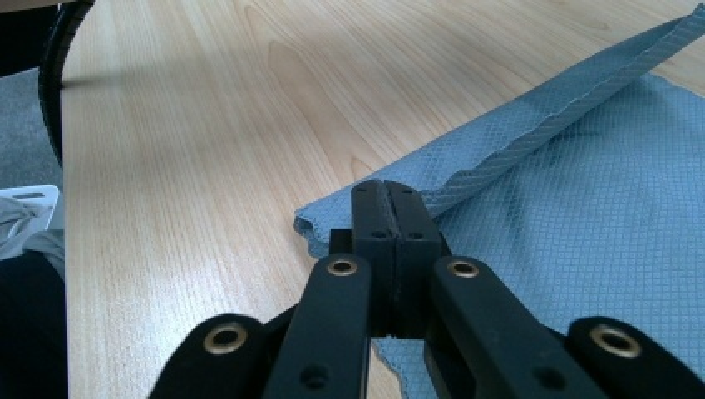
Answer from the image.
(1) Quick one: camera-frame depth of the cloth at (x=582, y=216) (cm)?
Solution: 16.7 cm
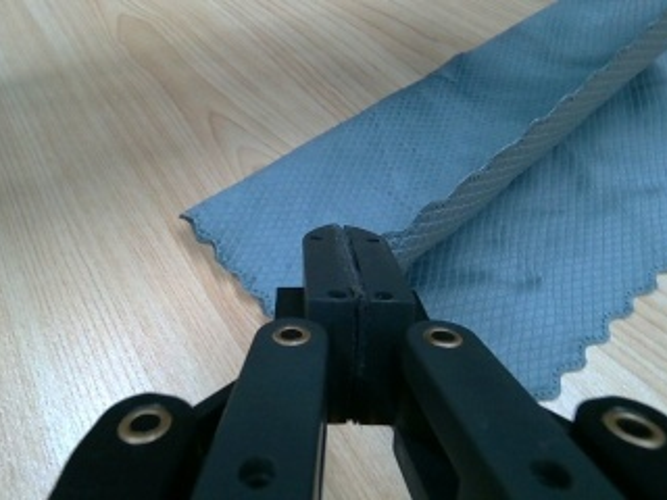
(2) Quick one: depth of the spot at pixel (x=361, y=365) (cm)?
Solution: 8.1 cm
